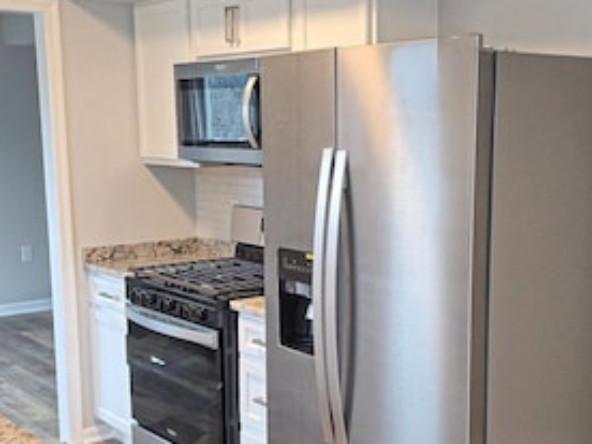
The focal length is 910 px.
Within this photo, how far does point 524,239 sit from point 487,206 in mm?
158

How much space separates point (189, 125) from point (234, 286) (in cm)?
84

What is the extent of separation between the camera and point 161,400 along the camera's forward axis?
3849 millimetres

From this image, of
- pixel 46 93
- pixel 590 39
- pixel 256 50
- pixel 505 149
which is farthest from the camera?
pixel 46 93

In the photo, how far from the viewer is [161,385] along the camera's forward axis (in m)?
3.84

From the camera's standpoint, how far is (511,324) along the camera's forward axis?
2.33 meters

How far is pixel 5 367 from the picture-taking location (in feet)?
19.9

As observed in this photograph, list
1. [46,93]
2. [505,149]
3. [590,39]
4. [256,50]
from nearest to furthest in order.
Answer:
[505,149]
[590,39]
[256,50]
[46,93]

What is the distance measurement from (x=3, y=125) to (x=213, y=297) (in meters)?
4.58

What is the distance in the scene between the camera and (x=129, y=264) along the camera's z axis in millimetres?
4369

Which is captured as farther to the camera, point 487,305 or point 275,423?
point 275,423

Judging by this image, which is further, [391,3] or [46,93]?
[46,93]

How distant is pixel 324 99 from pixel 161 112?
191 centimetres

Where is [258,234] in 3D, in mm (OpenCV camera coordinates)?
(-170, 61, 4182)

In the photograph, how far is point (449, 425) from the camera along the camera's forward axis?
2.32m

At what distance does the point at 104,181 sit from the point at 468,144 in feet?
8.72

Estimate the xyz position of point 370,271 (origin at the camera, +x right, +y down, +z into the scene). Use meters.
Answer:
(0.21, 0.14, 2.50)

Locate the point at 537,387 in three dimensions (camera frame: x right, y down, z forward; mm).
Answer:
(652, 446, 2402)

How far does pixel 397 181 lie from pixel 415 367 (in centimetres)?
50

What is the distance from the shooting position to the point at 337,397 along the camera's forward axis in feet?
8.54

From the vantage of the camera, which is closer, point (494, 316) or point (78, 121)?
point (494, 316)

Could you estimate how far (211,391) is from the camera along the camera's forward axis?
3547 millimetres

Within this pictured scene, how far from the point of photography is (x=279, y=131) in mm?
2814
